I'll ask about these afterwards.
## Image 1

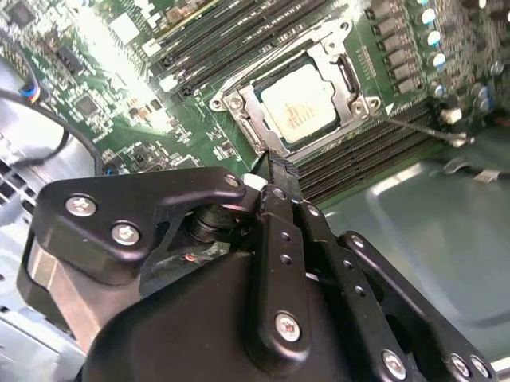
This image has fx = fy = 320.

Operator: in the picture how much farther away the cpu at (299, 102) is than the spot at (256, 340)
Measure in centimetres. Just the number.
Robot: 15.1
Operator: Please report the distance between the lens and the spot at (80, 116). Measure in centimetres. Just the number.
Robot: 21.7
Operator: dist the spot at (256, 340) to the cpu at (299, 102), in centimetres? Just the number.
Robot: 17.7
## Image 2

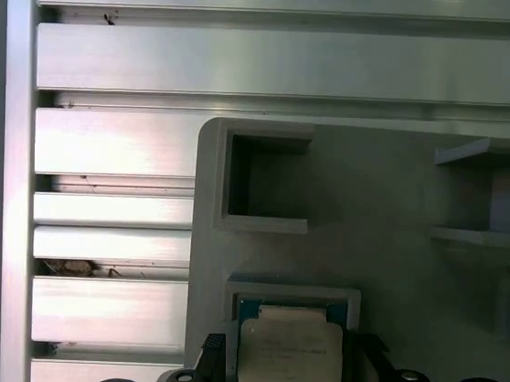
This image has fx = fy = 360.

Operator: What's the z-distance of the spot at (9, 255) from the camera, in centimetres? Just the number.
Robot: 17.3
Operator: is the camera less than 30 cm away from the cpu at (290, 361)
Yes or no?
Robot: yes
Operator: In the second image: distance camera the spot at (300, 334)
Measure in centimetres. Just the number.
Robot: 14.5
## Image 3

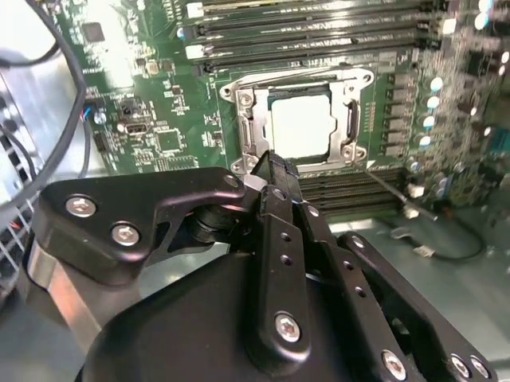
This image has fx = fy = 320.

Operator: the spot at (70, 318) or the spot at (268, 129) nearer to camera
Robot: spot at (70, 318)
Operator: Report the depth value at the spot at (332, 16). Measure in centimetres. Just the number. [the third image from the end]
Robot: 19.4
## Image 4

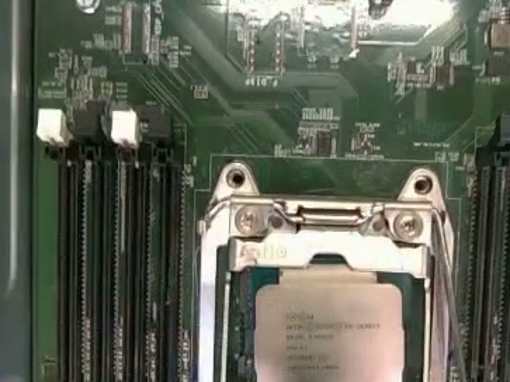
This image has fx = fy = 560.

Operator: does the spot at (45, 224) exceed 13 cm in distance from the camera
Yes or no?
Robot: yes
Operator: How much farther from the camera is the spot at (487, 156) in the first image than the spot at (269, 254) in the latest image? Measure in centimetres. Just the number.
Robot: 5.8
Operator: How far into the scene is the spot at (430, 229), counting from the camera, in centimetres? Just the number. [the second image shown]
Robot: 16.0
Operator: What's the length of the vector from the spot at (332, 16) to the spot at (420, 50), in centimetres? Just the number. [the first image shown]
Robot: 6.4
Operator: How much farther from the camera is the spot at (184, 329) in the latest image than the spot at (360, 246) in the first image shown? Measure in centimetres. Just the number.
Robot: 5.2
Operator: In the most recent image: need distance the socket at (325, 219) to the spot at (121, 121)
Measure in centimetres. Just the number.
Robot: 6.4
